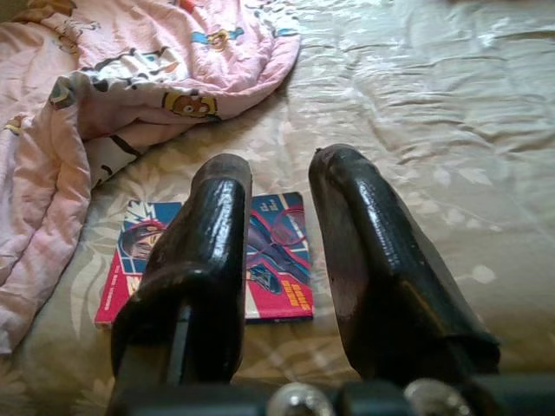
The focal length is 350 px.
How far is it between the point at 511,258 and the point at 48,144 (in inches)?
20.94

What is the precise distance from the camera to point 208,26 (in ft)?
2.369

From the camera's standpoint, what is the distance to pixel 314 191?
0.101 meters

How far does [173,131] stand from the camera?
499 mm

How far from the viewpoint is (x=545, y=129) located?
1.652 feet

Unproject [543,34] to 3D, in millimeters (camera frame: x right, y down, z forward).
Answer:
(538, -341, 702)

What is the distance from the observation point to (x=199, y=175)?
0.082 m

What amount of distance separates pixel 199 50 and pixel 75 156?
13.21 inches

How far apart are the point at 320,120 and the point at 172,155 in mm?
226

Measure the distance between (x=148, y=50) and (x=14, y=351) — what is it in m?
0.547

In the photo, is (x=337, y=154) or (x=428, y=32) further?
(x=428, y=32)

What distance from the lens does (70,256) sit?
0.373 meters

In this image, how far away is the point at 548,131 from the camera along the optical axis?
1.641ft

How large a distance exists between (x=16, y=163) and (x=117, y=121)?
123 millimetres

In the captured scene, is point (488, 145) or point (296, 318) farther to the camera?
point (488, 145)

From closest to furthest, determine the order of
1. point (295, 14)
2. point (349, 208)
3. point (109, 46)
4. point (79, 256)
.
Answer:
1. point (349, 208)
2. point (79, 256)
3. point (109, 46)
4. point (295, 14)

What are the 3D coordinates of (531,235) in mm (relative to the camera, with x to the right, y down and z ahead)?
(280, 35, 381)

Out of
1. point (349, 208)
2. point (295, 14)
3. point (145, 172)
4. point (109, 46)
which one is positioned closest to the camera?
point (349, 208)

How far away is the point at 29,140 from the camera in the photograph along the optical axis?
0.416m

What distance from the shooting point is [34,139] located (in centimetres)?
41.7

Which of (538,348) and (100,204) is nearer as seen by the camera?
(538,348)

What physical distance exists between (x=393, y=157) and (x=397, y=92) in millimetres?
169

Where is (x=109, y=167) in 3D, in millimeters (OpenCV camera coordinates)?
(-212, -46, 445)
